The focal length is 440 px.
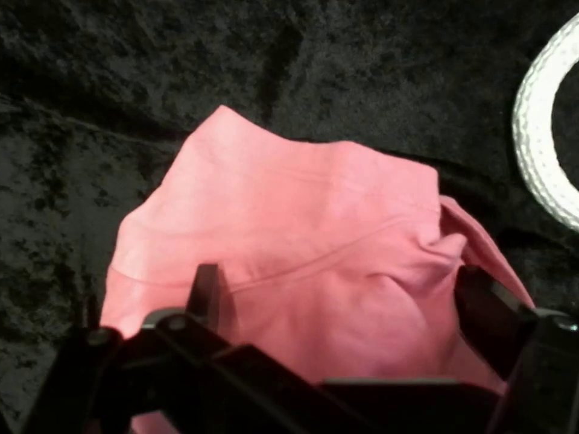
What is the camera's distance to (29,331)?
0.748ft

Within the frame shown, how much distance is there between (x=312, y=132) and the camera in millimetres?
204

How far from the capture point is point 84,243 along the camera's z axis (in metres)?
0.219

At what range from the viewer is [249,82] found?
0.202 meters

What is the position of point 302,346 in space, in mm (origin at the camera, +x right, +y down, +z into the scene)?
(4, 46, 156)

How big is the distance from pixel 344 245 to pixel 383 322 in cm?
3.1

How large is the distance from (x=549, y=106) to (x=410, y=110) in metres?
0.052

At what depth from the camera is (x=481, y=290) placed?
0.147 metres

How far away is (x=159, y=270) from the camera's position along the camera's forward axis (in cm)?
17.2

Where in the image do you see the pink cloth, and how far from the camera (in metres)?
(283,175), 0.180 metres

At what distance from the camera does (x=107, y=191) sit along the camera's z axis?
214 mm

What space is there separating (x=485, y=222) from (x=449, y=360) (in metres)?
0.069

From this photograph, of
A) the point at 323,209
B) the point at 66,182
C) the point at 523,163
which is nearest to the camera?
the point at 323,209

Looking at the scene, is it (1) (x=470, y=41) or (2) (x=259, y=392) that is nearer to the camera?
(2) (x=259, y=392)

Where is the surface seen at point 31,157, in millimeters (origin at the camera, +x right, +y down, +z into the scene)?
(-130, -30, 213)

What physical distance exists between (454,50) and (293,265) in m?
0.115

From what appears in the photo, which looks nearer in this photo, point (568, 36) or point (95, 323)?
point (568, 36)

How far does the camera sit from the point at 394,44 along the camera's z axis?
0.641 feet
